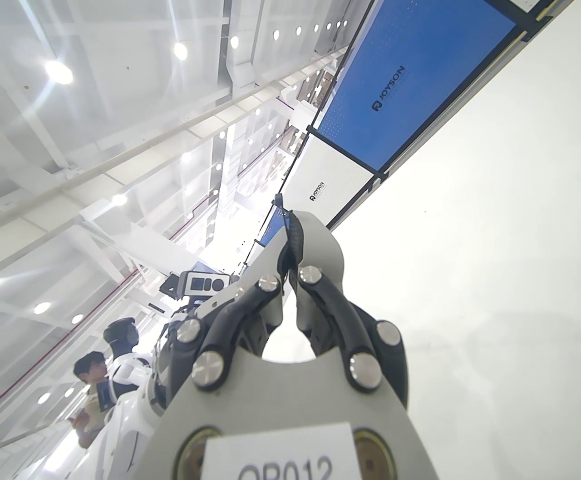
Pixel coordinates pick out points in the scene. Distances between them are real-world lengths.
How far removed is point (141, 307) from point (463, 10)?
640.8 cm

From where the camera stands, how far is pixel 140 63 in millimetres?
2933

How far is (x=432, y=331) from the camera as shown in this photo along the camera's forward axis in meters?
0.18

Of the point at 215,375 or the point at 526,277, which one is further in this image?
the point at 526,277

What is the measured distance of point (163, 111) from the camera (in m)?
3.54

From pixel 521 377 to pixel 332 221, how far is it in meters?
2.50

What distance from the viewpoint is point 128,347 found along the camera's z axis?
1.23m

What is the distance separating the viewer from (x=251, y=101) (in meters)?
4.58

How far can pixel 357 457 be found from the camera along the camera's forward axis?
0.146 feet

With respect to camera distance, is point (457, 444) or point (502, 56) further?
point (502, 56)

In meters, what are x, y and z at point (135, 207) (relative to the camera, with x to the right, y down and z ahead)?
(-3.145, -0.328, 3.740)

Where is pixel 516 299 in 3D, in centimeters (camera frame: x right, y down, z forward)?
(14.2, 5.0, 13.6)

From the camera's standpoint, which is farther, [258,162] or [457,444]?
[258,162]

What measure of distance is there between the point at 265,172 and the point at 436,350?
612.9 centimetres

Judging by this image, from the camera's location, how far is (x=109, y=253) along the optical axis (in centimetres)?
379.2

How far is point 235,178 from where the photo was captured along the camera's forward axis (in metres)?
5.64

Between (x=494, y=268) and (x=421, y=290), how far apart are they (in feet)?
0.22

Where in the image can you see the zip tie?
(282,207)
